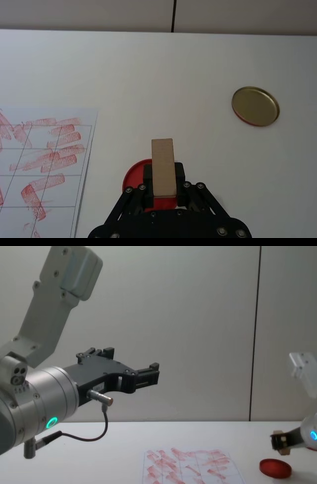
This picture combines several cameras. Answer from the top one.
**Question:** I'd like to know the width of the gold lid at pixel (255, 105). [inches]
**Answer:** ~2.7 inches

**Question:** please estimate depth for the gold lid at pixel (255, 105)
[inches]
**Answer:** ~10.9 inches

